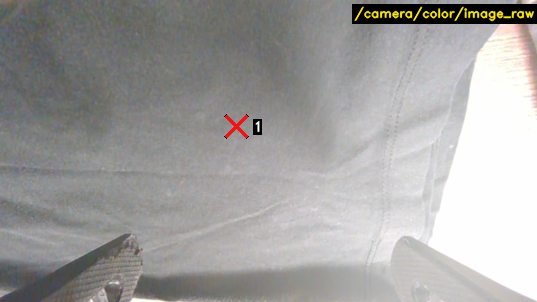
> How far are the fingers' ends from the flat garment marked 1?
59 millimeters
